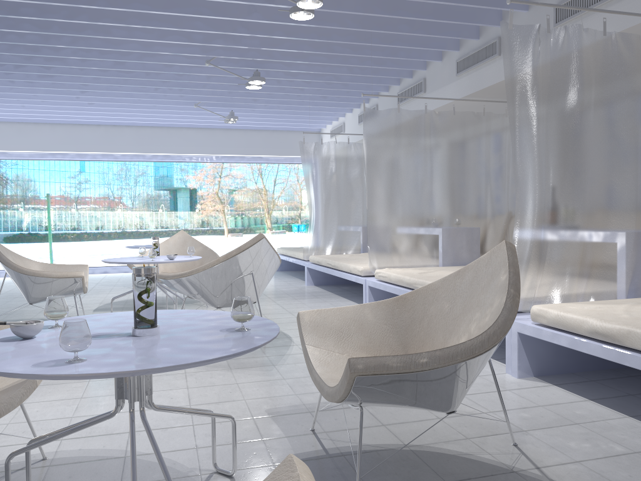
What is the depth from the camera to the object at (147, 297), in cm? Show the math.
Opposite edges: (145, 266), (145, 335)
Physical size across the line of sight ≈ 19.0 cm
Size in the image = 335 - 266 = 69 px
Focal length ≈ 560 px
Distance from the camera = focal length × physical size / size in the image = 560 × 19.0 / 69 = 154.2 cm
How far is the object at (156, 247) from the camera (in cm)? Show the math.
Opposite edges: (156, 236), (156, 256)
Physical size across the line of sight ≈ 16.9 cm
Size in the image = 256 - 236 = 20 px
Distance from the camera = focal length × physical size / size in the image = 560 × 16.9 / 20 = 473.2 cm
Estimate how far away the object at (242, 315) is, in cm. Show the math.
Opposite edges: (242, 296), (242, 331)
Physical size across the line of sight ≈ 9.9 cm
Size in the image = 331 - 296 = 35 px
Distance from the camera = focal length × physical size / size in the image = 560 × 9.9 / 35 = 158.4 cm
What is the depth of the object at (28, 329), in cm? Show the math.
Opposite edges: (9, 327), (43, 326)
Physical size across the line of sight ≈ 9.2 cm
Size in the image = √((43 - 9)² + (327 - 326)²) = 34 px
Distance from the camera = focal length × physical size / size in the image = 560 × 9.2 / 34 = 151.5 cm
